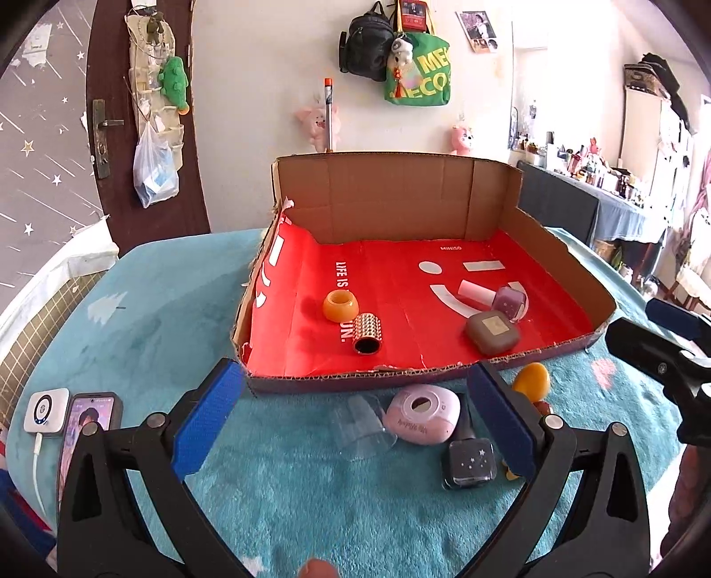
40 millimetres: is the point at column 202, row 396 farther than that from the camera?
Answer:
Yes
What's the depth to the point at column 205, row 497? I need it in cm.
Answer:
The camera is 13 centimetres from the point at column 205, row 497.
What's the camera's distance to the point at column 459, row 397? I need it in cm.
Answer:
Maybe 19 centimetres.
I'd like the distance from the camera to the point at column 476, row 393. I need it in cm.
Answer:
10 centimetres, roughly.
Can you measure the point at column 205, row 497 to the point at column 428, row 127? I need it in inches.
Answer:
I get 61 inches.
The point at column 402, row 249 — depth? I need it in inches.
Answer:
Close to 16 inches.
